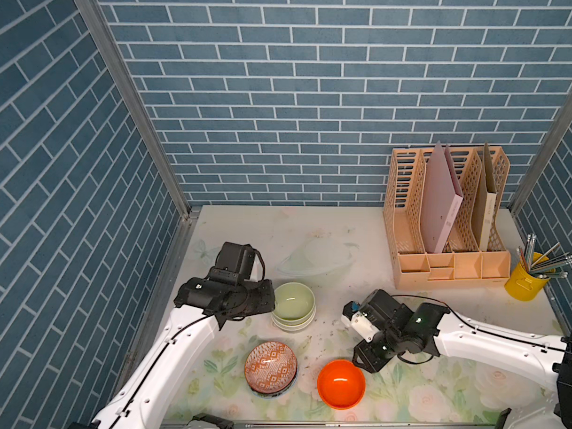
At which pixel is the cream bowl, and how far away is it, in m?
(303, 322), 0.866 m
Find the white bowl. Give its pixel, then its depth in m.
(301, 329), 0.874 m
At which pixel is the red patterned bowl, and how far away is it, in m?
(270, 368), 0.837 m
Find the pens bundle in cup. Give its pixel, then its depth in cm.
(546, 265), 95.6 cm
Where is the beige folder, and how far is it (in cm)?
(484, 211), 90.3 cm
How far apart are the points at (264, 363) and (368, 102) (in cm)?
74.2
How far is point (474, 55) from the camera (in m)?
0.869
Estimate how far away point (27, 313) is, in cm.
62.9
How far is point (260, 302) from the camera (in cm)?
70.4
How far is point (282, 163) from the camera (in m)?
1.122
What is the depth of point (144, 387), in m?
0.429
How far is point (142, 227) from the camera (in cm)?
101.4
